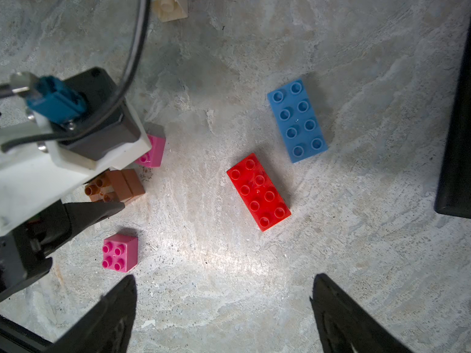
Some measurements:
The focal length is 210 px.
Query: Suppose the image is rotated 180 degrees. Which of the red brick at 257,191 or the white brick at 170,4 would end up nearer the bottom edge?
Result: the white brick
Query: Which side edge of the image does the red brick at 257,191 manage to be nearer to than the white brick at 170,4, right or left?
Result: right
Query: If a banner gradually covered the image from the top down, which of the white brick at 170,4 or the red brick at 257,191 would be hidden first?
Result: the white brick
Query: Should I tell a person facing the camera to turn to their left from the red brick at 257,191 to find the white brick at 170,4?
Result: no
